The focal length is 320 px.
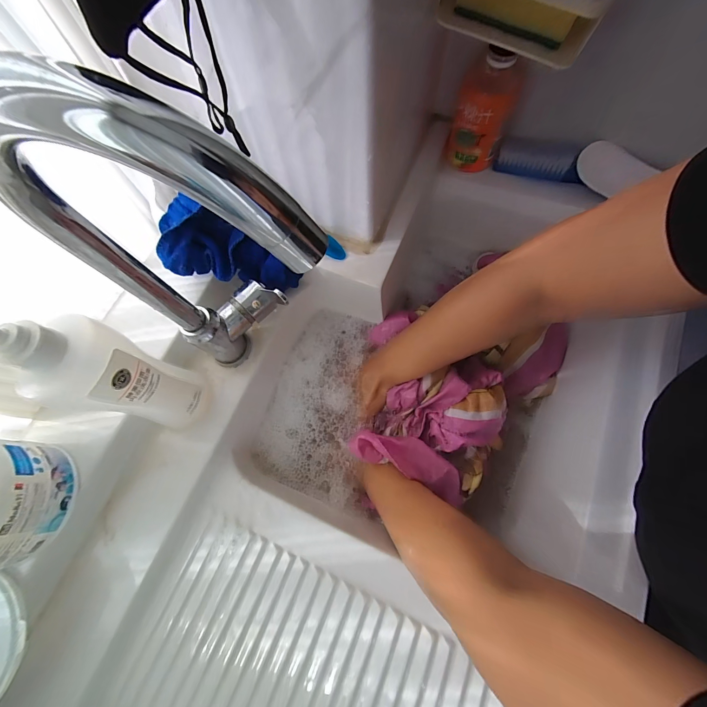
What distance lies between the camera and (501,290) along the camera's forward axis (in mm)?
297

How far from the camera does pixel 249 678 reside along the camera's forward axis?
28.6 cm

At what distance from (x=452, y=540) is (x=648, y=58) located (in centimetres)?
48.4

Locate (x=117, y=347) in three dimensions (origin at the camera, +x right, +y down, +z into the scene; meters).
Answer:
(-0.185, -0.005, 0.249)

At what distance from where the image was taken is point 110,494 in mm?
348

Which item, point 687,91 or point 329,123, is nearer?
point 329,123

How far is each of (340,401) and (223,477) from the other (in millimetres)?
157

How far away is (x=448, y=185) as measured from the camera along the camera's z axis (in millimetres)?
450

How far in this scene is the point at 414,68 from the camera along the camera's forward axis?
0.364 m

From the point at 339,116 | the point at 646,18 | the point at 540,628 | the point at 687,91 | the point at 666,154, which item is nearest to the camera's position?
the point at 540,628

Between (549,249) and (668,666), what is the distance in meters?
0.262

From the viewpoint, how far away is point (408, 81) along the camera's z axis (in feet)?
1.260

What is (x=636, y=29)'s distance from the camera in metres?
0.290

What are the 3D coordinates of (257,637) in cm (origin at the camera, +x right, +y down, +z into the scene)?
(-9.1, 26.9, 30.1)

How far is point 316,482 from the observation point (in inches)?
15.67

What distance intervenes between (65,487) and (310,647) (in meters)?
0.272

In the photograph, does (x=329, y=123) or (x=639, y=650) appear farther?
(x=329, y=123)

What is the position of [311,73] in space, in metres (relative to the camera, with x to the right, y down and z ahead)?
(-0.030, -0.204, 0.231)

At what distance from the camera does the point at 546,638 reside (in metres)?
0.183

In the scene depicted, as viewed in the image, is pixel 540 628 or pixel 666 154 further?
pixel 666 154

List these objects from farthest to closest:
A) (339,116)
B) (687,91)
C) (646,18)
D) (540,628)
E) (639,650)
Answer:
(687,91)
(646,18)
(339,116)
(540,628)
(639,650)

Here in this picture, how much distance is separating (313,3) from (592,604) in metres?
0.414

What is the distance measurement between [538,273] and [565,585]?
0.235 metres
